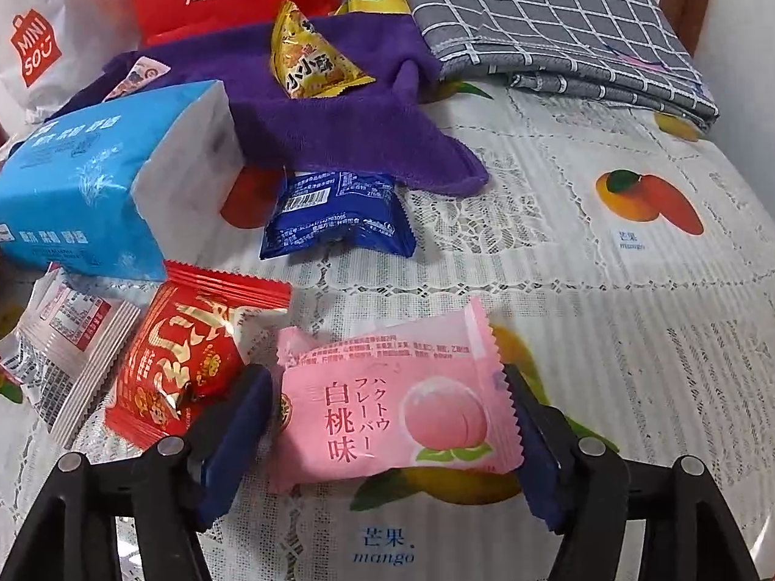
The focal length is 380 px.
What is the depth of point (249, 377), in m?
0.101
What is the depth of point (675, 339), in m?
0.123
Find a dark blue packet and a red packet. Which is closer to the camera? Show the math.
Dark blue packet: at (358, 210), depth ≈ 14.7 cm
Red packet: at (205, 320), depth ≈ 11.2 cm
Depths: 11.2 < 14.7
Closer to the camera: red packet
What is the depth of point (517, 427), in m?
0.089
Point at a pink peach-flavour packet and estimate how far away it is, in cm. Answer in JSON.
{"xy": [415, 394], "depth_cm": 10.0}
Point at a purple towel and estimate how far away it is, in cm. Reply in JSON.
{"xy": [374, 127], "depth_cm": 17.4}
